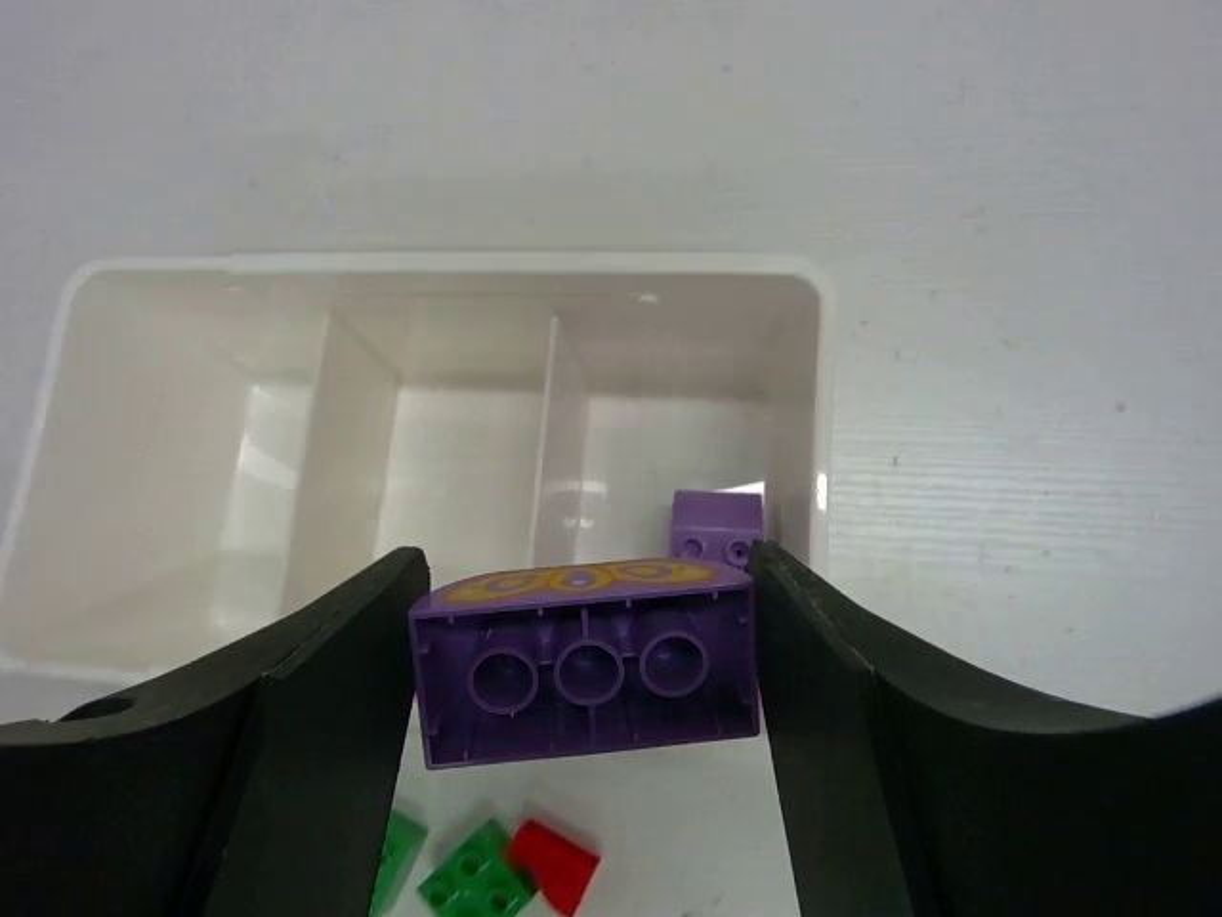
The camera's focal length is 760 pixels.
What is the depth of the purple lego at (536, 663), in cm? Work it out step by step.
True size ≈ 5.6 cm
Endpoints: (416, 674), (752, 644)
Size in pixels = √((752 − 416)² + (674 − 644)²) = 337 px
Distance = focal length × true size / size in pixels = 760 × 5.6 / 337 = 12.6 cm
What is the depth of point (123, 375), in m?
0.28
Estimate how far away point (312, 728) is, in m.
0.09
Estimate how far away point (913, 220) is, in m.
0.32
